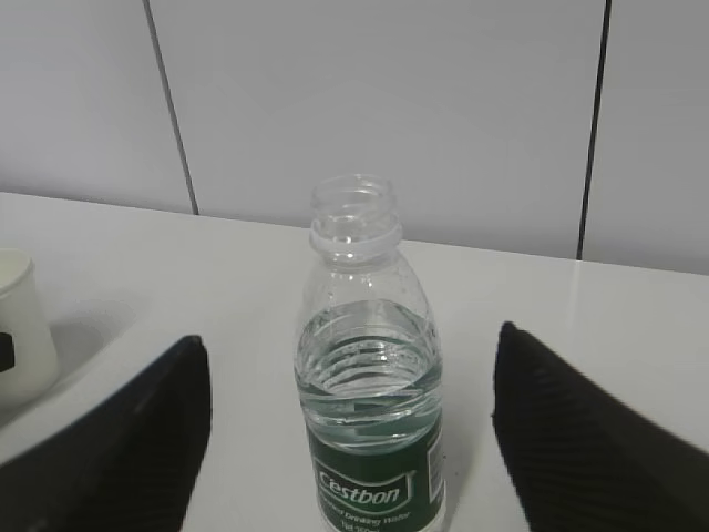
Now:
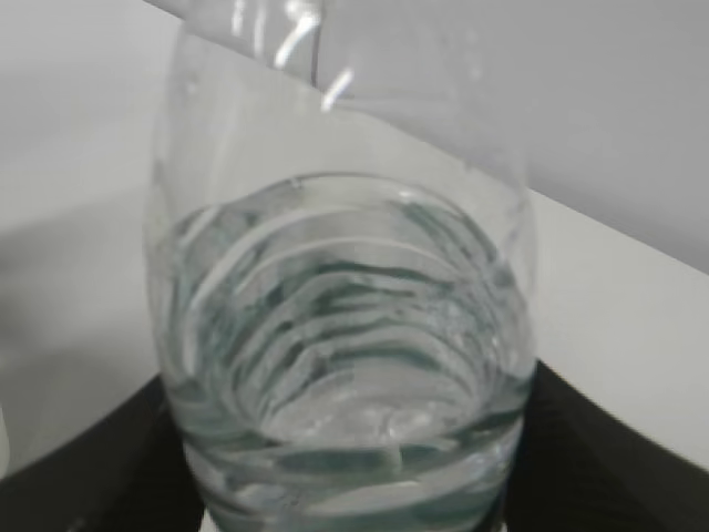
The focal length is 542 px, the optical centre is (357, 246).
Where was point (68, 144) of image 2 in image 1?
[47, 315]
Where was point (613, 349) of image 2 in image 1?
[468, 311]
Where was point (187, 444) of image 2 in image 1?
on the gripper
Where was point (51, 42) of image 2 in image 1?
out of view
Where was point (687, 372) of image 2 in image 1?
[513, 308]
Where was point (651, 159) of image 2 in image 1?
[454, 189]
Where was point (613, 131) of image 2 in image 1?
[425, 179]
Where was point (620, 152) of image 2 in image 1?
[435, 190]
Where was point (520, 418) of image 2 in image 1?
on the gripper
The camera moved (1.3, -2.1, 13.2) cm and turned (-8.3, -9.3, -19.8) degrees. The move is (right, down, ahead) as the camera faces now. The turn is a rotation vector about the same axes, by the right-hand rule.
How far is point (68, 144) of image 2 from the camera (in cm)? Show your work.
Same point in image 1: (47, 315)
Lens distortion: small
Without the rotation = (47, 315) rotated by (8.3, 9.3, 19.8) degrees = (160, 148)
Parallax in x = 160 - 68 = 92 px
Pixels from centre = 160 - 357 = -197 px
Depth = (focal length × move right - pixels from centre × move ahead) / parallax = (542 × 1.3 - (-197) × 13.2) / 92 = (704.6 - (-2600.4)) / 92 = 3305 / 92 = 35.9 cm
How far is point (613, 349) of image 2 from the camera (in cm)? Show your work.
Same point in image 1: (468, 311)
Lens distortion: small
Without the rotation = (468, 311) rotated by (8.3, 9.3, 19.8) degrees = (544, 285)
Parallax in x = 544 - 613 = -69 px
Pixels from centre = 544 - 357 = 187 px
Depth = (focal length × move right - pixels from centre × move ahead) / parallax = (542 × 1.3 - 187 × 13.2) / (-69) = (704.6 - 2468.4) / (-69) = -1763.8 / (-69) = 25.6 cm
